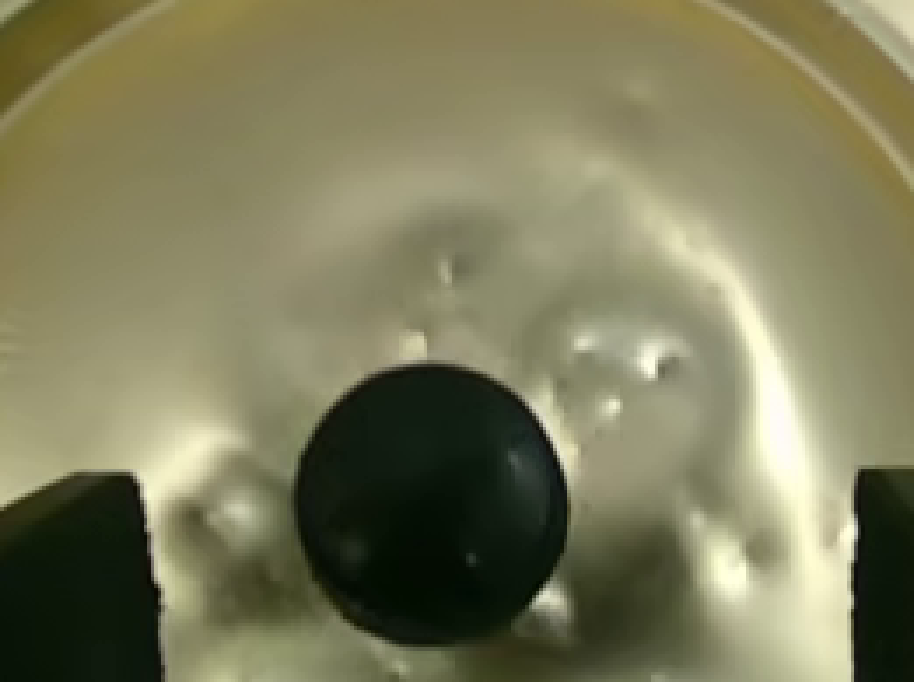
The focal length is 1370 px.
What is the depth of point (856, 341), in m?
0.16
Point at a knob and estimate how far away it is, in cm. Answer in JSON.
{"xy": [432, 494], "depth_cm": 12.4}
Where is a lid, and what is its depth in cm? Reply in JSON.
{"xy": [520, 82], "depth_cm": 16.2}
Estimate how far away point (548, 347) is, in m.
0.15
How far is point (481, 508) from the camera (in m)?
0.12
